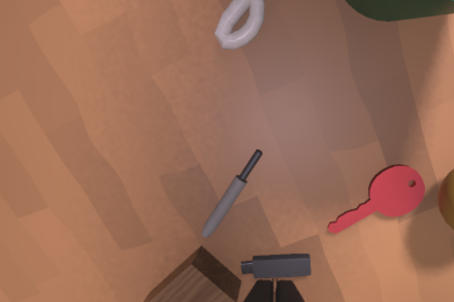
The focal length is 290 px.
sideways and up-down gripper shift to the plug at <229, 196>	24 mm to the left and 29 mm up
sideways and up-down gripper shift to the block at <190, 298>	46 mm to the left and 26 mm down
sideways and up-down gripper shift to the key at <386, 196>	58 mm to the right and 29 mm up
